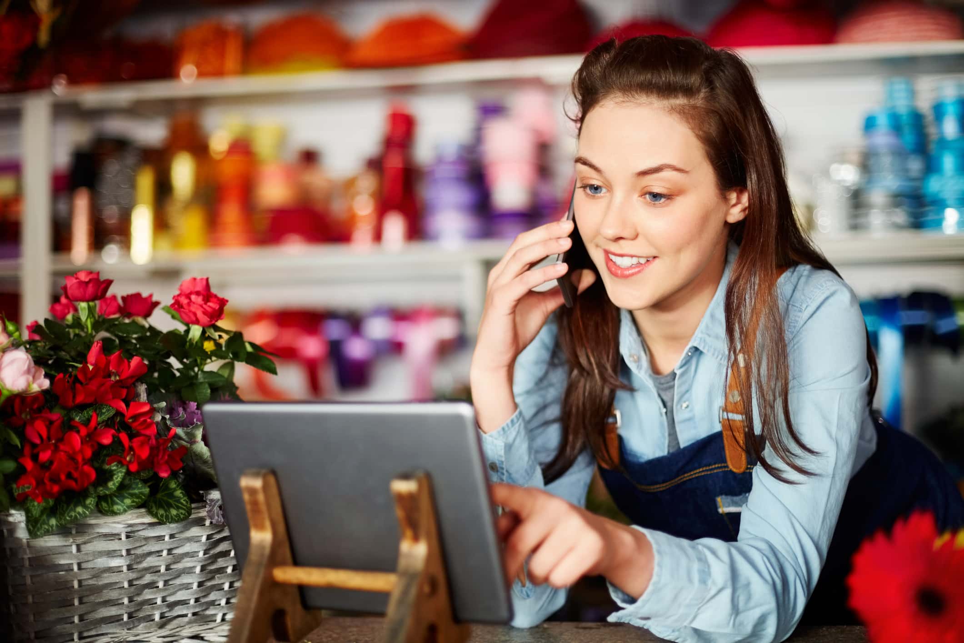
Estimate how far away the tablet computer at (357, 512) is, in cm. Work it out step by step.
Endpoints: (225, 512), (493, 512)
Physical span: about 20.5 cm
Apparent span = 493 - 225 = 268 px
Focal length: about 810 px
Distance from the camera = focal length * physical span / apparent span = 810 * 20.5 / 268 = 62.0 cm
